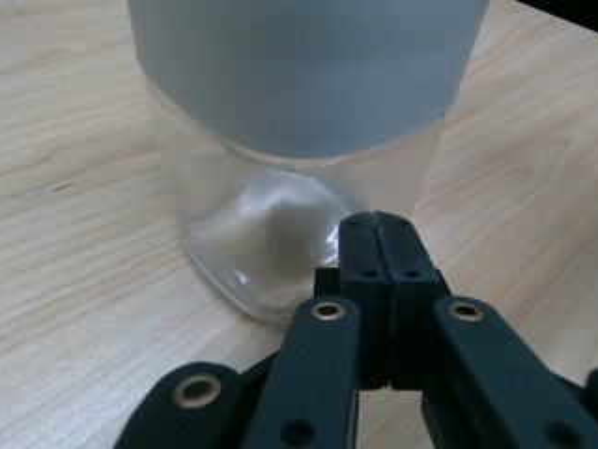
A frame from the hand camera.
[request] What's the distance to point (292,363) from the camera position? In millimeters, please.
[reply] approximately 61 mm
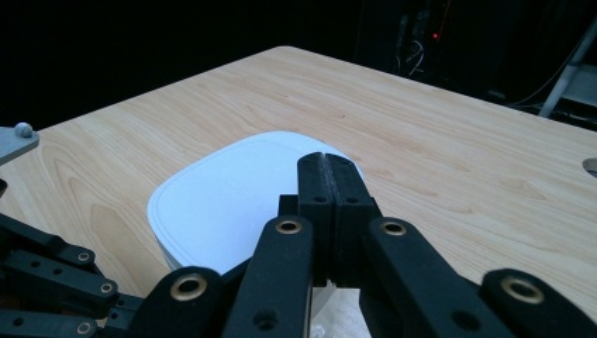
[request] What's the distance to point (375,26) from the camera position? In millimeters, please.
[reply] approximately 1291 mm
